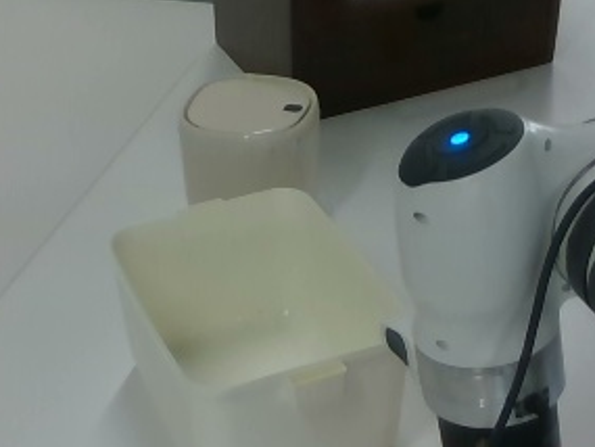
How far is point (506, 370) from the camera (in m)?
0.734
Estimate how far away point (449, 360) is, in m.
0.742
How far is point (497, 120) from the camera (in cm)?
69.7
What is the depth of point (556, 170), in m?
0.703
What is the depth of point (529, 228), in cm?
69.4
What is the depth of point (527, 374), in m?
0.740
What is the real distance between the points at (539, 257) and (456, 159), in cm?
7.7
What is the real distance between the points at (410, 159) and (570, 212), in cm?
9.3
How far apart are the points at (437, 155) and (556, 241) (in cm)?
8.9
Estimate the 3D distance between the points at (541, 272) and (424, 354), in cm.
8.9
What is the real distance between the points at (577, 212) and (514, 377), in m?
0.103
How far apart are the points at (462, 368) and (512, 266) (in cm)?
7.6
